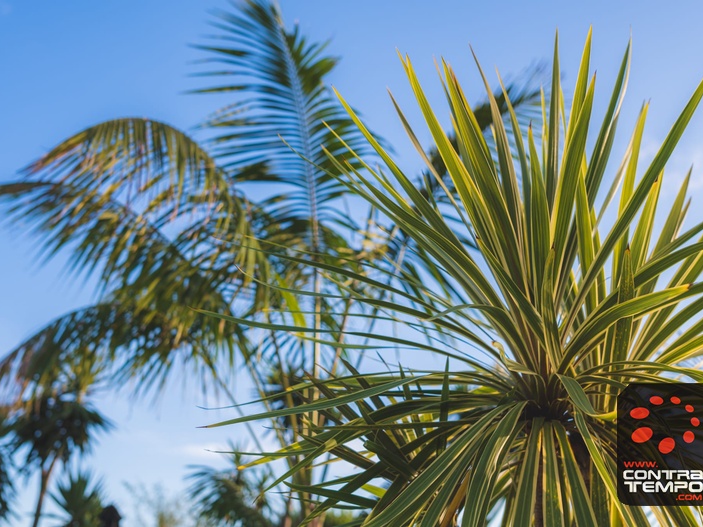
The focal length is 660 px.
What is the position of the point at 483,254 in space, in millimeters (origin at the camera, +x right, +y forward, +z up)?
(326, 1621, 22)

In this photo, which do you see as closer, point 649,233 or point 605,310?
point 605,310

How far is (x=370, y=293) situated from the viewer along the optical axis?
416 centimetres

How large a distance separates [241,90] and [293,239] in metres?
0.99

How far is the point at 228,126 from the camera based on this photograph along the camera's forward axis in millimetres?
3953

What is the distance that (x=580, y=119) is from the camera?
162 centimetres

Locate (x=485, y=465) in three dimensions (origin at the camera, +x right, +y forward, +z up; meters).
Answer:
(0.30, 1.45, -0.45)

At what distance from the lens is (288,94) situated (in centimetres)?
412

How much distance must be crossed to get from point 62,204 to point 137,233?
18.0 inches

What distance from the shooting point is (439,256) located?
1.79 metres

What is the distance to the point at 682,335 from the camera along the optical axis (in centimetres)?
179

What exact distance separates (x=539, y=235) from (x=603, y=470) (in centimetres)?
62

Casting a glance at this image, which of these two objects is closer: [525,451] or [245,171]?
[525,451]

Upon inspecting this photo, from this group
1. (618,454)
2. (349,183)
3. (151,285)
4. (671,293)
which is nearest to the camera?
(671,293)

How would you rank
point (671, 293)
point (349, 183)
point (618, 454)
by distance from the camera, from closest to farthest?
point (671, 293) → point (618, 454) → point (349, 183)

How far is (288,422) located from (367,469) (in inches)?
205

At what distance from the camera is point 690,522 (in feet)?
5.36

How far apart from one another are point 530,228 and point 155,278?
265cm

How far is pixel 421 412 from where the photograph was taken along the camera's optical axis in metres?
1.78

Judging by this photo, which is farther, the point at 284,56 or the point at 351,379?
the point at 284,56

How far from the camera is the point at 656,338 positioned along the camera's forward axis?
1.78 m

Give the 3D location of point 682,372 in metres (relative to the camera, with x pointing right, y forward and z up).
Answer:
(0.68, 1.36, -0.22)

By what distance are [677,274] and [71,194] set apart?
3.13 m
